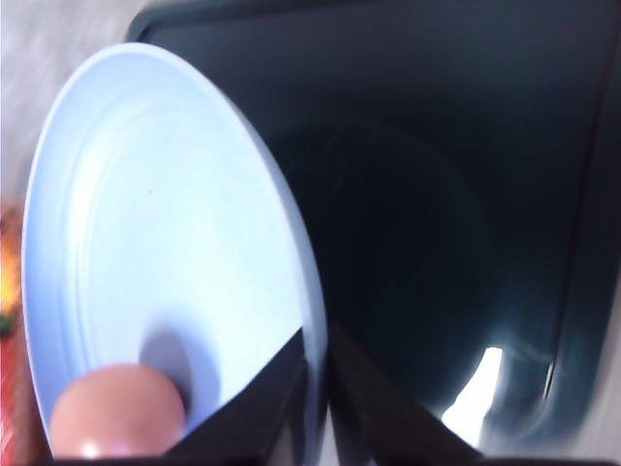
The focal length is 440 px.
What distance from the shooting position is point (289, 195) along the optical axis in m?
0.099

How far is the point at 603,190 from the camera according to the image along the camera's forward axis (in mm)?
128

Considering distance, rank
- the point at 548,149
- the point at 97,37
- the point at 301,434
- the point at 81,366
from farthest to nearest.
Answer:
the point at 97,37 → the point at 81,366 → the point at 548,149 → the point at 301,434

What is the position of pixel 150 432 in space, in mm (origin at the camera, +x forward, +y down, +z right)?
(155, 70, -59)

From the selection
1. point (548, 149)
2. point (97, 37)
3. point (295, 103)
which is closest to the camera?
point (548, 149)

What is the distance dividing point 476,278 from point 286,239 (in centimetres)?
8.3

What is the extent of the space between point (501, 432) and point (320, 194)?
10.8 cm

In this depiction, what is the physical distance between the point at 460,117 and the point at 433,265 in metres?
0.052

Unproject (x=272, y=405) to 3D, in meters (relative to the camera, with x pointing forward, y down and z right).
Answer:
(0.079, 0.031, -0.008)

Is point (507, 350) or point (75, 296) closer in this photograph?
point (507, 350)

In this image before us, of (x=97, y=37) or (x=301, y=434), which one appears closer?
(x=301, y=434)

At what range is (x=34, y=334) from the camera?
215mm

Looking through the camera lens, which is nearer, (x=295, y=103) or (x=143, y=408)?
(x=143, y=408)

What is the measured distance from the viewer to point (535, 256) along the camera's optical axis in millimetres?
139

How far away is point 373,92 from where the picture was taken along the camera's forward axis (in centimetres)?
16.7

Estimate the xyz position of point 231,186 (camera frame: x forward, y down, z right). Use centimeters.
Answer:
(14.4, -1.5, -2.9)

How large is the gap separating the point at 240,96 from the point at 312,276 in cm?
13.9

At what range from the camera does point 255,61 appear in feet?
0.663

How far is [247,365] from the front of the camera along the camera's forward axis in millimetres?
144

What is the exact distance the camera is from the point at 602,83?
0.417 feet

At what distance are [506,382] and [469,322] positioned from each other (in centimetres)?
2.2

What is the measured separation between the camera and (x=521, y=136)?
14.0 cm

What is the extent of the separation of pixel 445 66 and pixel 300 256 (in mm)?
97
